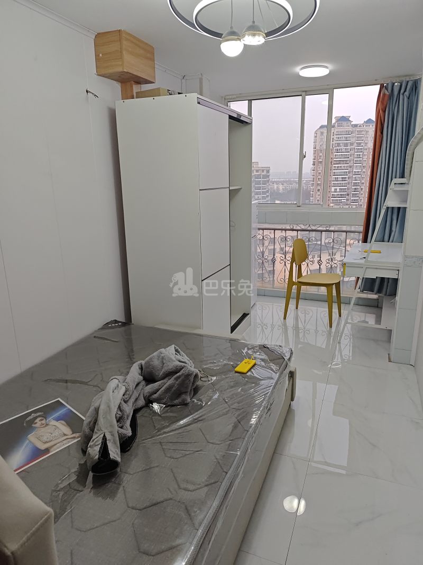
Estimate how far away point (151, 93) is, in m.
2.563
